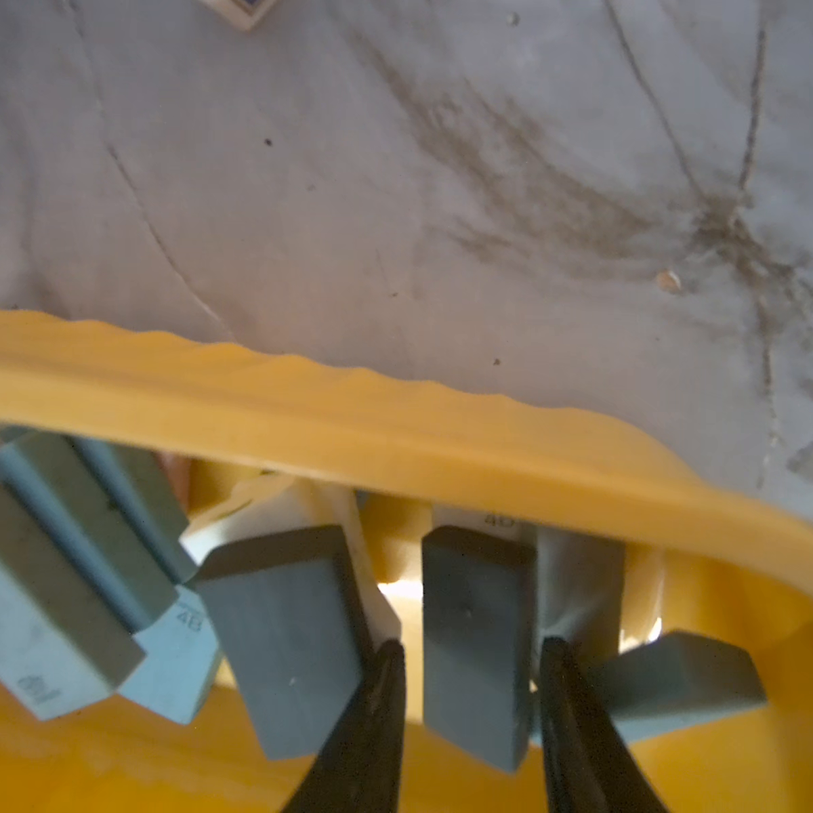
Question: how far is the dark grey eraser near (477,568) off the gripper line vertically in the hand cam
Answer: Just 22 mm up.

